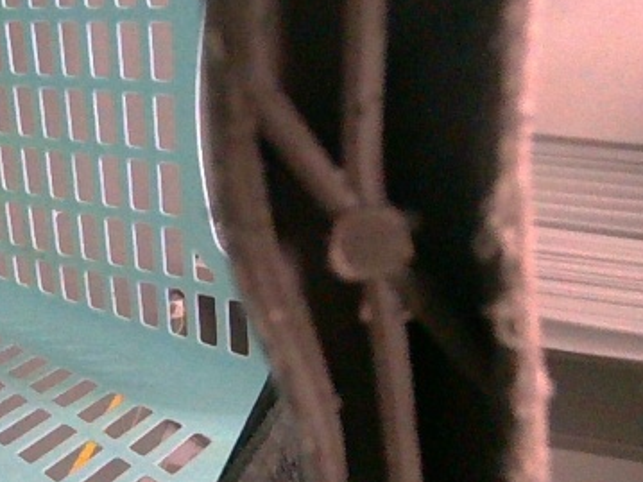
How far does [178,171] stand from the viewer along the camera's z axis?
28.9 cm

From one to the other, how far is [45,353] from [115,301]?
0.040 metres

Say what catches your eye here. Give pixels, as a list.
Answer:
- brown handle (369, 241)

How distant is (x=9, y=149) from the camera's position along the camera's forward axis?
0.318 m

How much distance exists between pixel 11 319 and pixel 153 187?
4.29 inches

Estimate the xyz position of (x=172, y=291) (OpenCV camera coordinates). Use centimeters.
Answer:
(-6.6, 2.2, 31.2)

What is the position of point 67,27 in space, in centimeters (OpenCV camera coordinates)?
(-10.6, -8.9, 28.7)

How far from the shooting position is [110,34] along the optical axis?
11.08 inches

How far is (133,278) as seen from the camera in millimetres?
320

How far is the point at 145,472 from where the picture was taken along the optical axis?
262 mm

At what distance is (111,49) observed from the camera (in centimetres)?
28.4

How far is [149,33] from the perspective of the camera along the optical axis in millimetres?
274

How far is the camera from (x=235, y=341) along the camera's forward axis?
1.004 ft

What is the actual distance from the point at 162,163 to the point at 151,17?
0.193 feet

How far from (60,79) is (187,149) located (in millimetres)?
69
